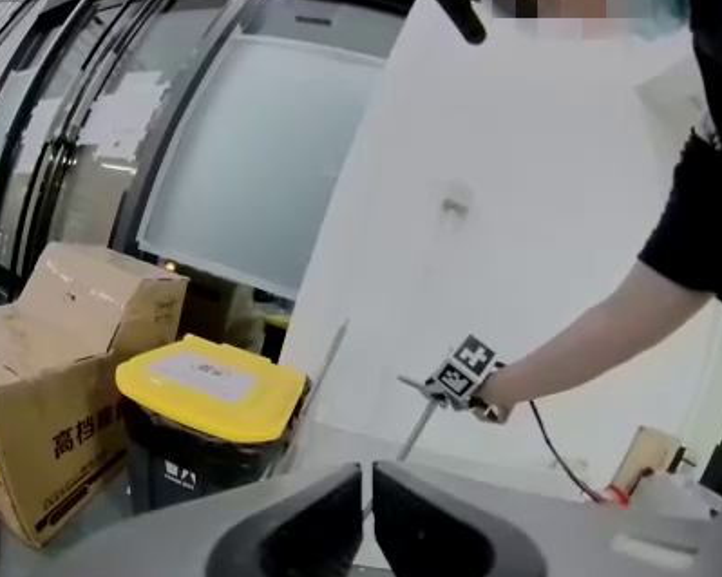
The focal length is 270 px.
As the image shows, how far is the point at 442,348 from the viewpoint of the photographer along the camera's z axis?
83.6cm

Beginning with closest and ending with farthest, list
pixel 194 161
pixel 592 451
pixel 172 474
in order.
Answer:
1. pixel 172 474
2. pixel 592 451
3. pixel 194 161

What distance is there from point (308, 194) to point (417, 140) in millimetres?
517

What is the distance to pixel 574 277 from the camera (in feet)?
2.87

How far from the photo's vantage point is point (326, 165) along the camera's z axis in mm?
1168

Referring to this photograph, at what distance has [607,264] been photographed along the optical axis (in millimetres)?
890

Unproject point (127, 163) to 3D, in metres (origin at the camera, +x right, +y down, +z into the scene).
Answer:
(-1.157, -0.676, 1.102)

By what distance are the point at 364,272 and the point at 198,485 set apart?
2.296 feet

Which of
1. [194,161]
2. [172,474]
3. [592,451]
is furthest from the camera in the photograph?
[194,161]

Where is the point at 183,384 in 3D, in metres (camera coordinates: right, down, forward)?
(-0.347, 0.177, 0.452)

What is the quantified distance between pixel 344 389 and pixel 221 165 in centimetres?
112.5

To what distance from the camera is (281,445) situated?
1.623ft

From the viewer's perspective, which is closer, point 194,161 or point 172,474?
point 172,474

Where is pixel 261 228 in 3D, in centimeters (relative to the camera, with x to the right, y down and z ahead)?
(-42.7, -26.6, 115.3)

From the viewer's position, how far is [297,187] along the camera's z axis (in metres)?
1.16

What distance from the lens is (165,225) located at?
1.14m

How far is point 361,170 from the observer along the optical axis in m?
0.82

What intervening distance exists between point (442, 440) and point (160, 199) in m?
1.60

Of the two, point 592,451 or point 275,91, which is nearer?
point 592,451

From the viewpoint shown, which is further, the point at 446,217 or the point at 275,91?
the point at 275,91

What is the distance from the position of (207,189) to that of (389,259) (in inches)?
36.78

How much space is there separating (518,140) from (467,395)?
93.8 cm

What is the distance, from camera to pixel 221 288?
1364mm
